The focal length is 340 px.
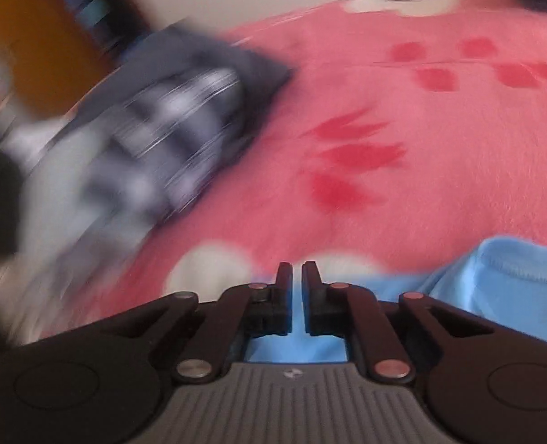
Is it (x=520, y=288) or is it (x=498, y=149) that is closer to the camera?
(x=520, y=288)

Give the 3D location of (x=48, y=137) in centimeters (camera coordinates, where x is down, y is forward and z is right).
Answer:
(-12.0, 41.9, -34.7)

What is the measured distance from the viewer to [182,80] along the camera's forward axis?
300mm

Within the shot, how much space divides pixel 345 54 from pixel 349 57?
13 millimetres

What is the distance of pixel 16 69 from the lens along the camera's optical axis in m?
1.369

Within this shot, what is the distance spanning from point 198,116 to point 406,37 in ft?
0.914

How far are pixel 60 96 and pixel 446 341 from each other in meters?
2.244

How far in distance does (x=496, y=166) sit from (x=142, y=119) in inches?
11.33

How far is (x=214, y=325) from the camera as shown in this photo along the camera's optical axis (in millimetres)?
74

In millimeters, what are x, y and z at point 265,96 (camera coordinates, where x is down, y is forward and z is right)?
(-129, 329, -9)

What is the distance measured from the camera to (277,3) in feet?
4.095

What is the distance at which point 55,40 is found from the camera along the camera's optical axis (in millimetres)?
1567

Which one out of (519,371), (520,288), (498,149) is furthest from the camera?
(498,149)

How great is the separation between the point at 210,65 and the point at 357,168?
0.639 feet

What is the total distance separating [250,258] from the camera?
0.257 meters

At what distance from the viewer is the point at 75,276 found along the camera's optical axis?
296 millimetres

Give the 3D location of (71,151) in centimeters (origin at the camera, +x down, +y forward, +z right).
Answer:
(-5.9, 25.7, -18.1)

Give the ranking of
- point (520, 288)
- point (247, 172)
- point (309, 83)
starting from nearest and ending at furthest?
point (520, 288) → point (247, 172) → point (309, 83)

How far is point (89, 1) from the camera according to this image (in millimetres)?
1565

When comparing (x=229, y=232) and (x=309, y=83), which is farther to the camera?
(x=309, y=83)

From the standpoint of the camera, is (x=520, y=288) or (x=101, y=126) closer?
(x=520, y=288)

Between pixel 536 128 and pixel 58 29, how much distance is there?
7.928 feet

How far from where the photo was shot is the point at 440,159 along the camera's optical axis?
231mm
